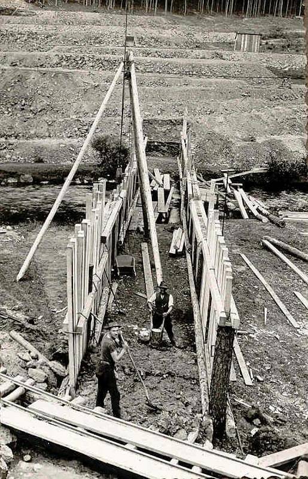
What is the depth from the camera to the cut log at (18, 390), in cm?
645.3
